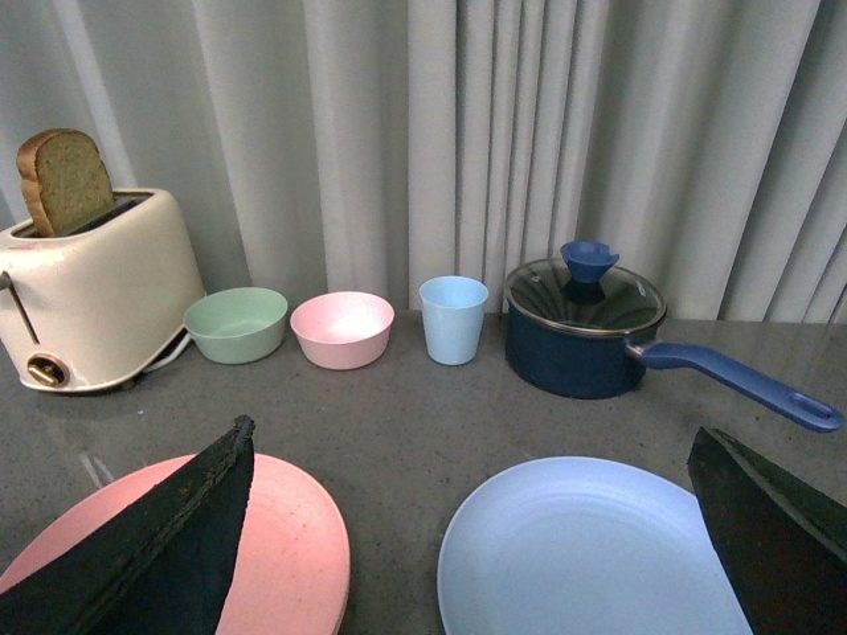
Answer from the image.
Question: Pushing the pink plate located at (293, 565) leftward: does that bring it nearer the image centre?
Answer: no

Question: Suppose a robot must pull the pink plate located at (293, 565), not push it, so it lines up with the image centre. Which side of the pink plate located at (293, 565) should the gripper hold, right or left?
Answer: right

